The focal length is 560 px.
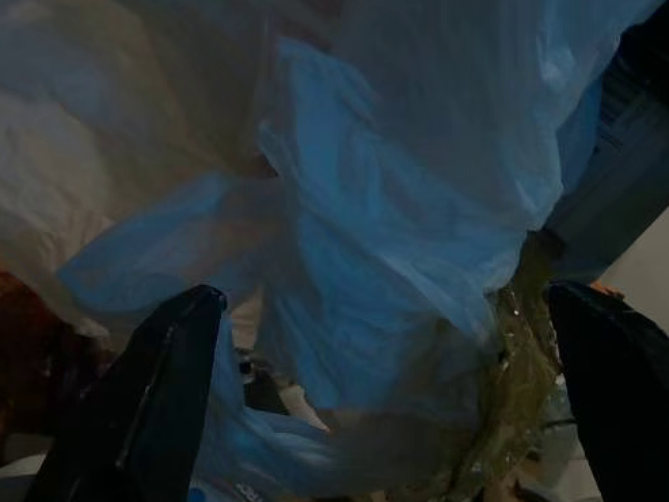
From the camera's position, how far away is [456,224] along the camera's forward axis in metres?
0.096

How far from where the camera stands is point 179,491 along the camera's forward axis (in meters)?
0.083

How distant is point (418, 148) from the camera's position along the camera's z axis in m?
0.094

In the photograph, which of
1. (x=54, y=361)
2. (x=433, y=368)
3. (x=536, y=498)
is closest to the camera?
(x=433, y=368)

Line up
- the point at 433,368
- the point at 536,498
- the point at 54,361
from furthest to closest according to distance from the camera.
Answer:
the point at 536,498, the point at 54,361, the point at 433,368

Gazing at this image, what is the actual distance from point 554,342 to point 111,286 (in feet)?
0.324

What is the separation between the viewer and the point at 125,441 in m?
0.067

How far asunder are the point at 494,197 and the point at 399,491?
0.067 metres

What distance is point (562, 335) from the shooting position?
0.099 m

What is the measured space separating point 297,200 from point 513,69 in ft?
0.131

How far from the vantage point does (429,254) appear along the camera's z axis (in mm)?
98

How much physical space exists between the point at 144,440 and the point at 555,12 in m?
0.081

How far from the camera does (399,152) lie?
0.095 meters

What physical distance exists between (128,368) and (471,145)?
0.208 ft

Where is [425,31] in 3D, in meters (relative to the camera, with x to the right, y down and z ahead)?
(0.014, -0.035, 0.086)

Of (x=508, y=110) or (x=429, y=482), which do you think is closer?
(x=508, y=110)

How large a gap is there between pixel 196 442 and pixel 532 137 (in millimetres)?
73

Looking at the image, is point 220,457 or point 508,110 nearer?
point 508,110

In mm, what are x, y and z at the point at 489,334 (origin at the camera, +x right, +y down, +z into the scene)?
(28, 15, 100)

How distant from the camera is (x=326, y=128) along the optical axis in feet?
0.304

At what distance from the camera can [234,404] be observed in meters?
0.108

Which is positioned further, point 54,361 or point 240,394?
point 54,361

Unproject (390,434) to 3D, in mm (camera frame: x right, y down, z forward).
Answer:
(11, 38, 114)
